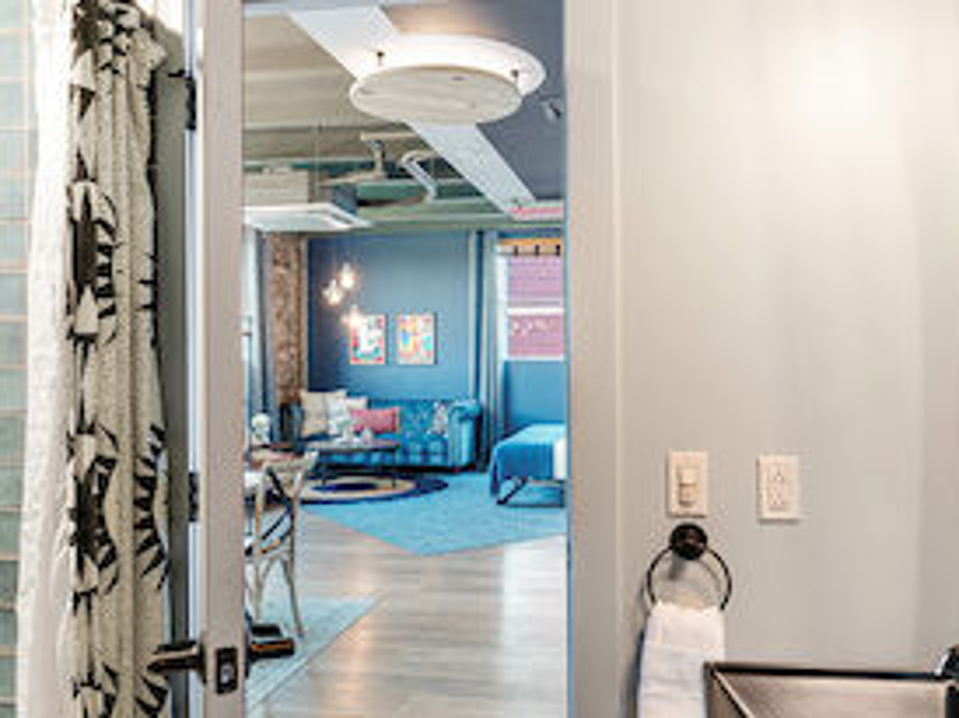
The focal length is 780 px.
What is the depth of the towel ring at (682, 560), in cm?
155.7
